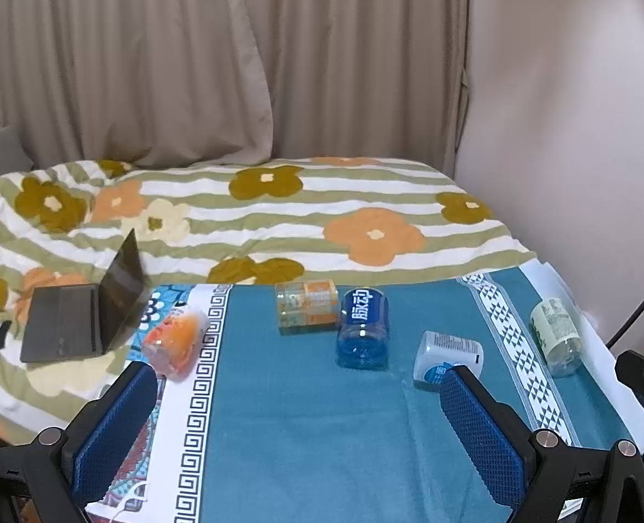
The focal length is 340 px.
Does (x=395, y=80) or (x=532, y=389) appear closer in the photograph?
(x=532, y=389)

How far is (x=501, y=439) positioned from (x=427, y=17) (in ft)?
5.448

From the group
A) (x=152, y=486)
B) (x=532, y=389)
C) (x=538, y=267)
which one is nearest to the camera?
(x=152, y=486)

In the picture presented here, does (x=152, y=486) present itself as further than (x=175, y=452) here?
No

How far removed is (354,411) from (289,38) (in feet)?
4.575

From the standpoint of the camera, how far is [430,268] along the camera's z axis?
85.8 cm

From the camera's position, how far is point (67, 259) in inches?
32.07

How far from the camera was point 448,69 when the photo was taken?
51.92 inches

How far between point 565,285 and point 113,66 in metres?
1.668

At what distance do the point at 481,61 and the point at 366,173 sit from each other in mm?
765

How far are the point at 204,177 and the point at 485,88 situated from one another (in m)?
1.234

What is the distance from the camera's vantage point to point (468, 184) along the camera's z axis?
1.452 meters

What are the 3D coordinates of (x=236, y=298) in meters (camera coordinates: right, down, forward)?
(-0.128, 0.055, 0.493)

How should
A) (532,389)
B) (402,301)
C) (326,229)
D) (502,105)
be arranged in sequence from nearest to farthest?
(532,389) → (402,301) → (326,229) → (502,105)

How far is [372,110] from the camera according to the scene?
4.731ft

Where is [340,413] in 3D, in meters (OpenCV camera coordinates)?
(0.022, 0.173, 0.356)

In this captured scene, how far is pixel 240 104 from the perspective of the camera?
48.41 inches

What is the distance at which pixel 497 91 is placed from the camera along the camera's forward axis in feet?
3.686

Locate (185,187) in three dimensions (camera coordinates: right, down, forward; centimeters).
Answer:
(-49.3, -27.4, 114.0)

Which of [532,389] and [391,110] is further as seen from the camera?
[391,110]

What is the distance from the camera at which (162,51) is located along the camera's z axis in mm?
1060

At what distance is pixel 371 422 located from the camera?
346 millimetres

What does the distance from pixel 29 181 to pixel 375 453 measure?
4.440ft
